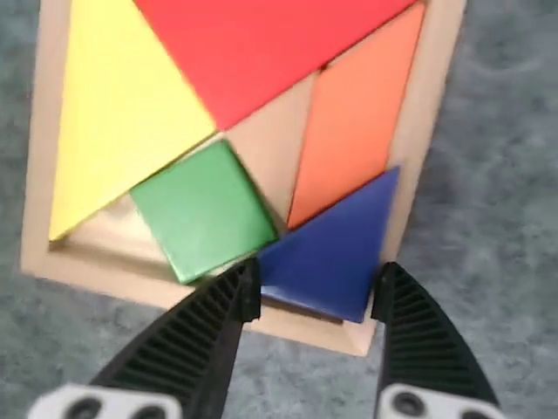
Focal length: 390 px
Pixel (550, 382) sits 139 millimeters from the camera.
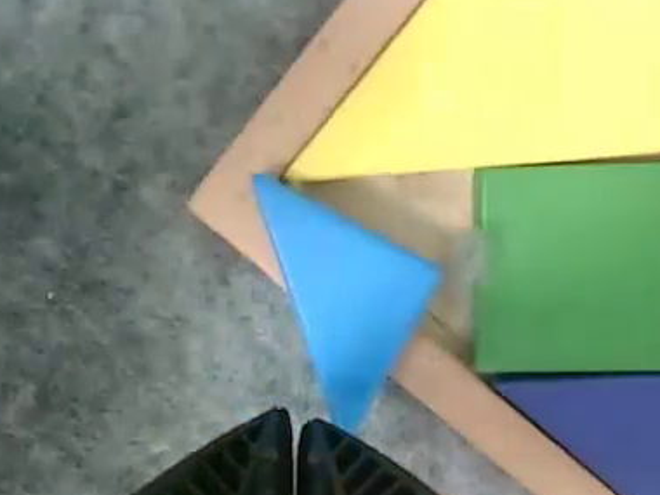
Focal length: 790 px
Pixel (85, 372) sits 159 millimeters from the camera.
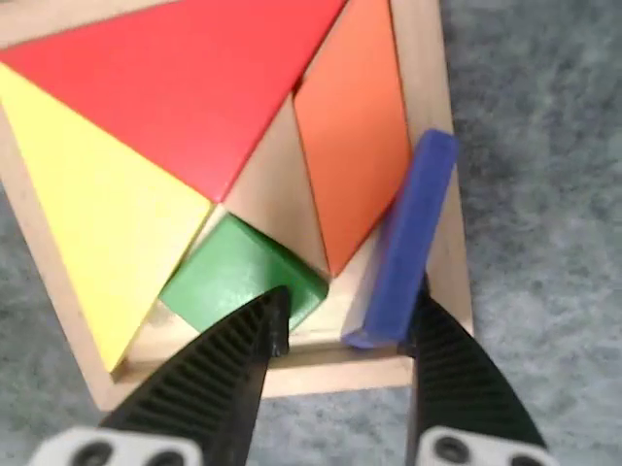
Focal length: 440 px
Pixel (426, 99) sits 111 millimeters from the camera.
